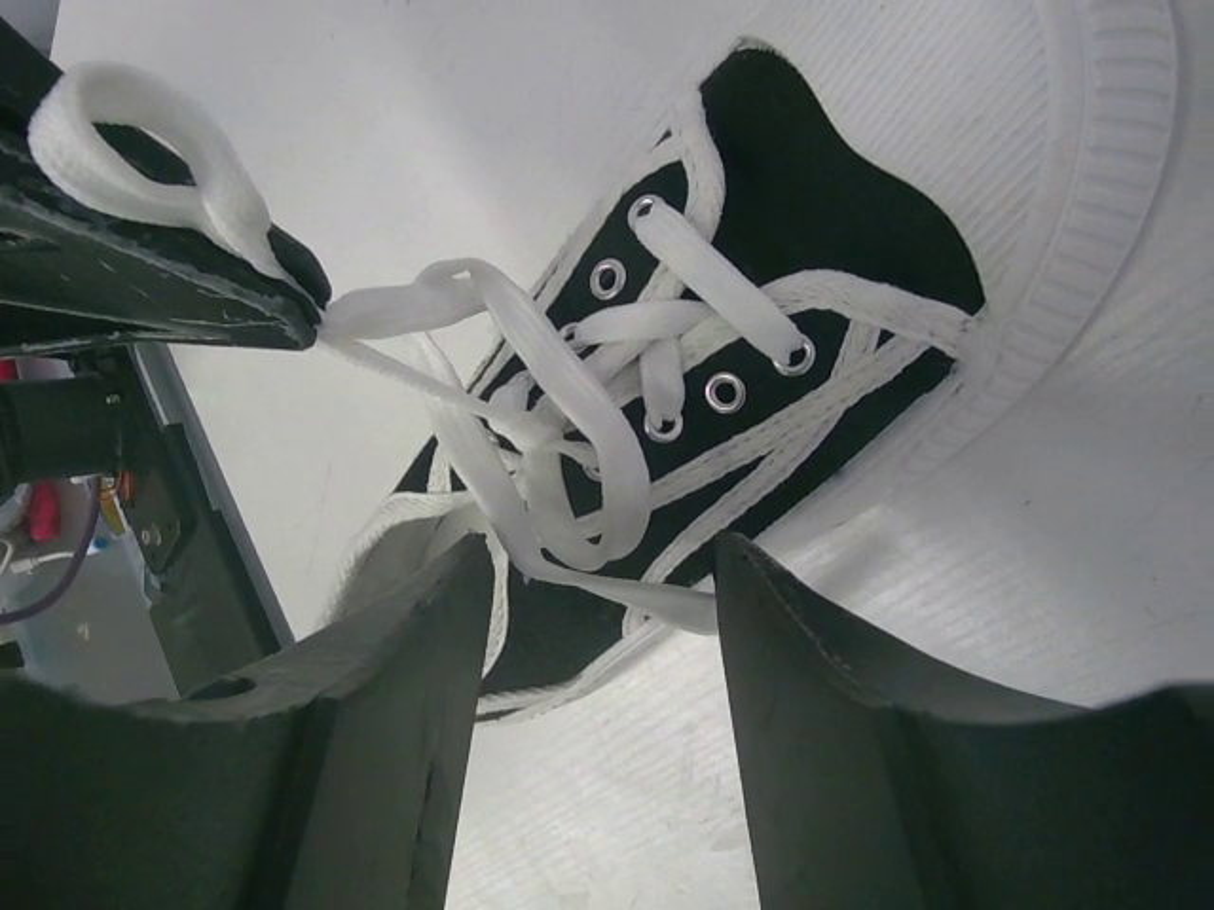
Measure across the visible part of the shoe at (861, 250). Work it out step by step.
Real span: about 20.8 cm
Edges: (343, 581), (1174, 51)
Span in pixels = sqrt((1174 - 343)^2 + (581 - 51)^2) = 986 px
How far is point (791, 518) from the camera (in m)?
0.160
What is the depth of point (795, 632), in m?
0.093
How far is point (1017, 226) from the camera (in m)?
0.125
